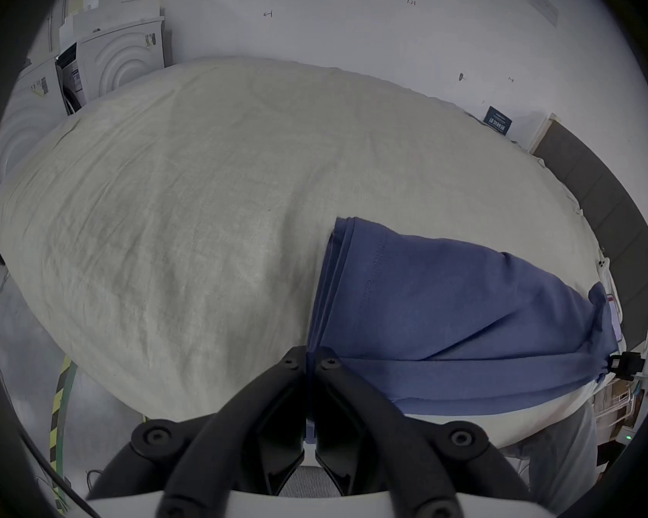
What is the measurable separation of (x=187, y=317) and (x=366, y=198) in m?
0.18

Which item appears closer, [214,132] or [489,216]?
[214,132]

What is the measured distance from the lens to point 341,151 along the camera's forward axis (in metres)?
0.24

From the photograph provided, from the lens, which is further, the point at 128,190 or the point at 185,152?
the point at 185,152

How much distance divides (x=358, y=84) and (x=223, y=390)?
722 mm

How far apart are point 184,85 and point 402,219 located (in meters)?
0.58

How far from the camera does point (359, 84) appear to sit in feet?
1.63

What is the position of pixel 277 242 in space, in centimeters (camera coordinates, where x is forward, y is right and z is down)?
(15.3, -3.3, -1.2)

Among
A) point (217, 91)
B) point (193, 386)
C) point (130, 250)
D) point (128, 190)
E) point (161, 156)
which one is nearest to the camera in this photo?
point (193, 386)

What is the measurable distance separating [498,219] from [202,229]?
0.36 m

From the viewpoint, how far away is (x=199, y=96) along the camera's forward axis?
0.29 metres

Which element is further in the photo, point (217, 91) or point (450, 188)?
point (217, 91)

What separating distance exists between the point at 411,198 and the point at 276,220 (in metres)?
0.15

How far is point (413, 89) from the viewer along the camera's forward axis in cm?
79.8

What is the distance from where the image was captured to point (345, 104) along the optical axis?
34.2 cm

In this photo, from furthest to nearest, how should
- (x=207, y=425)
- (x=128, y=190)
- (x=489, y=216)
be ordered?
1. (x=489, y=216)
2. (x=128, y=190)
3. (x=207, y=425)

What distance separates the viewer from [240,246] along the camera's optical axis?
0.14 metres

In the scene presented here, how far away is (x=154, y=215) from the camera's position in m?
0.14

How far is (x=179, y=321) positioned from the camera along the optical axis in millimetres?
111

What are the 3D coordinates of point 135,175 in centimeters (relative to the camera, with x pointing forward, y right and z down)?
(16.4, -20.5, -9.2)

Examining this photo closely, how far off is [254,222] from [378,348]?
0.12 m

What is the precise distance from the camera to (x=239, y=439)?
0.141 feet

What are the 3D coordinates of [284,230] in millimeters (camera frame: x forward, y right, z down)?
(160, -30, -21)
